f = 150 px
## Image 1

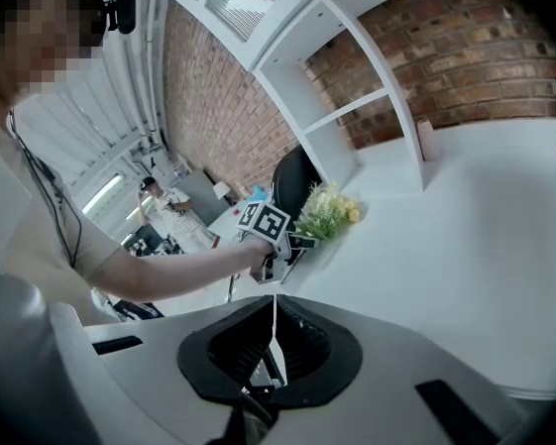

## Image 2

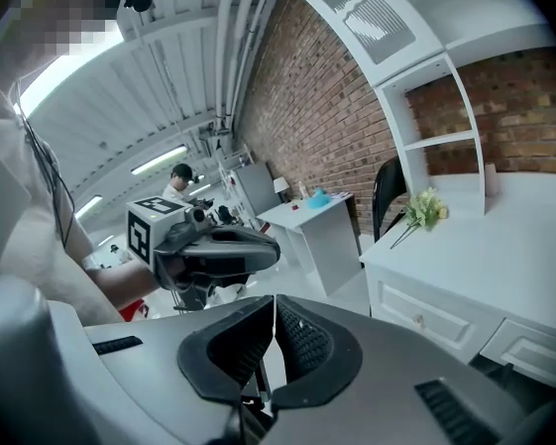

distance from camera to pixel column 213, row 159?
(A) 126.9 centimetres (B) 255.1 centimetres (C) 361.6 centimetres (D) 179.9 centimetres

(C) 361.6 centimetres

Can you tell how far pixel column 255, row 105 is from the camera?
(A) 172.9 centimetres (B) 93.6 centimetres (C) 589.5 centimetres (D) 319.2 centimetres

(A) 172.9 centimetres

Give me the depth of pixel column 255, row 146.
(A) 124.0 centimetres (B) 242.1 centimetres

(B) 242.1 centimetres

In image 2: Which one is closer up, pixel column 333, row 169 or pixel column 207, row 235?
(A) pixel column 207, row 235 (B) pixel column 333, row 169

(A) pixel column 207, row 235

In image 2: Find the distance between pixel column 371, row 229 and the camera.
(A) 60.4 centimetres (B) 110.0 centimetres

(B) 110.0 centimetres

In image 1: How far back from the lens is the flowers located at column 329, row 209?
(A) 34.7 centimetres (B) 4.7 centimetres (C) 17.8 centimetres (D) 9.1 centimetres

(A) 34.7 centimetres

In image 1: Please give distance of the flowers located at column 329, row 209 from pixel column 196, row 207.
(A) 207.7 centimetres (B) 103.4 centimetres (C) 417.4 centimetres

(A) 207.7 centimetres

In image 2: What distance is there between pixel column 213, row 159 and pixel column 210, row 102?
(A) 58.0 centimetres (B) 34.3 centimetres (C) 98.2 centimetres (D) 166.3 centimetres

(D) 166.3 centimetres

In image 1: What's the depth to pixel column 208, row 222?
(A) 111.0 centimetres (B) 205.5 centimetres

(B) 205.5 centimetres

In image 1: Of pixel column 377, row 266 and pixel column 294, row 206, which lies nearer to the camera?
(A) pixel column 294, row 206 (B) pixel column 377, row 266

(B) pixel column 377, row 266

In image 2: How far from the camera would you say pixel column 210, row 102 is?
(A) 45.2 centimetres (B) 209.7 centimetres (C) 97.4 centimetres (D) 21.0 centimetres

(B) 209.7 centimetres

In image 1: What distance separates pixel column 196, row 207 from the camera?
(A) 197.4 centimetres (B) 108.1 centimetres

(A) 197.4 centimetres

